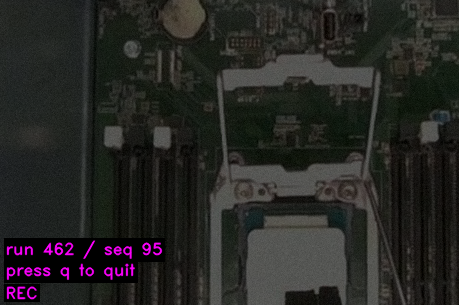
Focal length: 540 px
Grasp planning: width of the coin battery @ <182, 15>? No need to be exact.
Approximately 0.02 m.

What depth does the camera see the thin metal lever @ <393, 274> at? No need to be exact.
The camera is 0.24 m from the thin metal lever @ <393, 274>.

